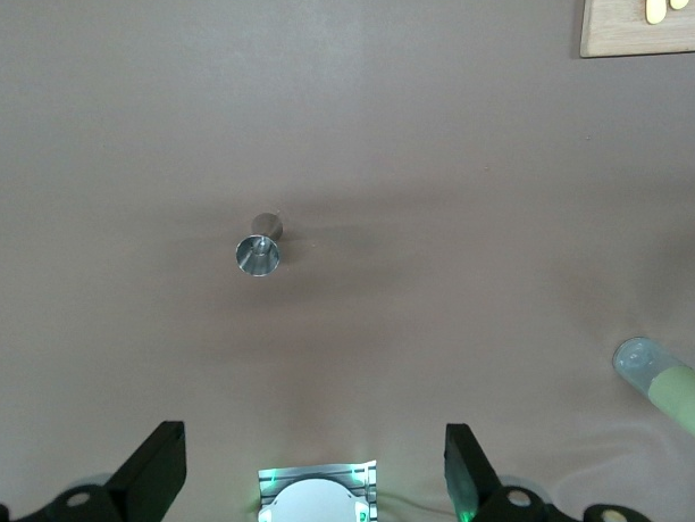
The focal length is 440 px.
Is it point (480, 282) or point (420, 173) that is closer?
point (420, 173)

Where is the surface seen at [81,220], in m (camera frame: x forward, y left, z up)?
(0.561, 0.343, 0.053)

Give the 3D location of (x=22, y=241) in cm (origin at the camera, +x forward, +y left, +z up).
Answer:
(56.3, 42.2, 2.5)

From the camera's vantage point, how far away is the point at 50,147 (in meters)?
0.528

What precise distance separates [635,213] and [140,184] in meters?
0.675

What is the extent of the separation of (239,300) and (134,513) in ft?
1.683

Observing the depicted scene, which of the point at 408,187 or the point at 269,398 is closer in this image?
the point at 408,187

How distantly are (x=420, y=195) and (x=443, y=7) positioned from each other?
223mm

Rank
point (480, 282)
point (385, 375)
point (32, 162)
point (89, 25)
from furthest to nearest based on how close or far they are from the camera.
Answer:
point (385, 375) → point (480, 282) → point (32, 162) → point (89, 25)

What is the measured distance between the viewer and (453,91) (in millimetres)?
547

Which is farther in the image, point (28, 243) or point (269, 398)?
point (269, 398)

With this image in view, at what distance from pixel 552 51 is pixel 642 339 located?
0.463 m

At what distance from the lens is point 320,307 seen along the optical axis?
63.3 cm

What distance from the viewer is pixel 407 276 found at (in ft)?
2.059

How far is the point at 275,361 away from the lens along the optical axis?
65.6 cm

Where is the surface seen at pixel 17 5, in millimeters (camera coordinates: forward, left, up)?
(478, 360, 279)

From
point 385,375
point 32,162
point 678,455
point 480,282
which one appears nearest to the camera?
point 32,162

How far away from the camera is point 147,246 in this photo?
580mm

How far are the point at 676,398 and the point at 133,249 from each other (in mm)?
764

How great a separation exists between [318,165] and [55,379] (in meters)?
0.494

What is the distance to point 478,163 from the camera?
580 millimetres

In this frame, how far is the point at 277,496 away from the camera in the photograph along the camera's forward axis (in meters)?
0.732

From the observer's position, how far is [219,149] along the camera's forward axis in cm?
54.7
